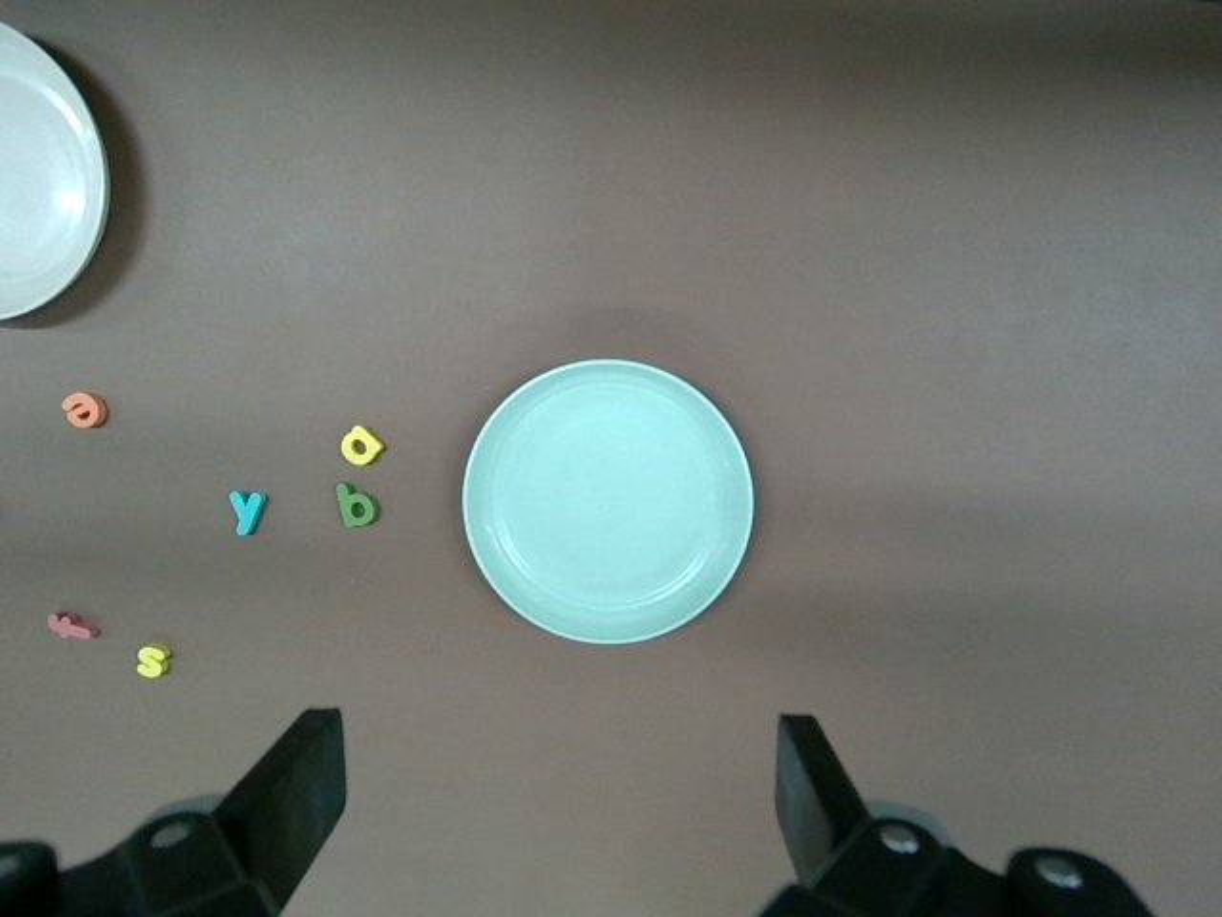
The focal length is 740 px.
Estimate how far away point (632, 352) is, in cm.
51.6
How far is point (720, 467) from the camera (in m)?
0.511
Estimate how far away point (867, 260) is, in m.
0.500
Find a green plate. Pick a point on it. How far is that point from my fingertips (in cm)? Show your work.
Where the fingertips would meet: pixel (567, 730), depth ≈ 16.4 cm
Green plate: pixel (608, 501), depth ≈ 52.6 cm
Ahead = object depth - fingertip depth = 52.6 - 16.4 = 36.2 cm
Right of the fingertips ≈ 0.5 cm
Down from the fingertips ≈ -3.1 cm
Total distance = √(ahead² + right² + down²) = √(36.2² + 0.5² + (-3.1)²) = 36.3 cm
